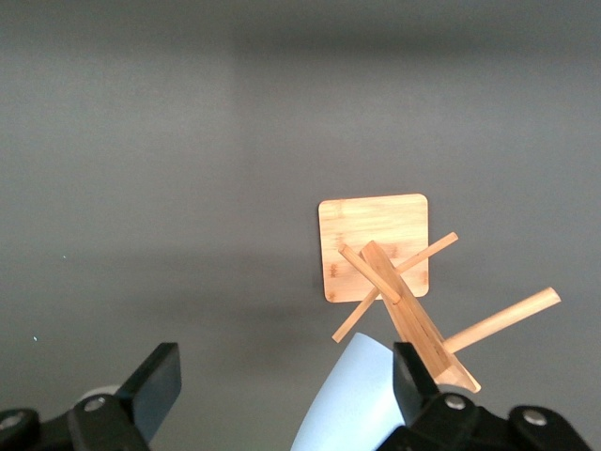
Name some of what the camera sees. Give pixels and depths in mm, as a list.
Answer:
- cup (351,404): 245 mm

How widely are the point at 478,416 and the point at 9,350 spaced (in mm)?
762

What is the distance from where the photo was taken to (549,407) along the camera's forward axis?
603 mm

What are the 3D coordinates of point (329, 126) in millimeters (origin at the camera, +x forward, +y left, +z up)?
(527, -37, 146)

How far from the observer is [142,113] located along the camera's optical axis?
1.741 ft

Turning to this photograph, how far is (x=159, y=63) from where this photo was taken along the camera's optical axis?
0.517 m

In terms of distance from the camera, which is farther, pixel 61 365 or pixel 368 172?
pixel 61 365

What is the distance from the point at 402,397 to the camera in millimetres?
134

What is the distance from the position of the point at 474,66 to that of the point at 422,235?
249 millimetres

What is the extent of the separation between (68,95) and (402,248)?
0.544 metres

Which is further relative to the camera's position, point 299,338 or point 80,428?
point 299,338

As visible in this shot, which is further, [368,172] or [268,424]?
[268,424]

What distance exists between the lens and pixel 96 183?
552mm

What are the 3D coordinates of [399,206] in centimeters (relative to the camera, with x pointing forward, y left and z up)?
(53.4, -14.1, 3.0)

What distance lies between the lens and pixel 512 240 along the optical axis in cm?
55.1

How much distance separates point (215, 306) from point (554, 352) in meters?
0.554

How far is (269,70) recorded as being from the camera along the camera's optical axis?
51.5 centimetres

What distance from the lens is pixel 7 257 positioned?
57.8cm
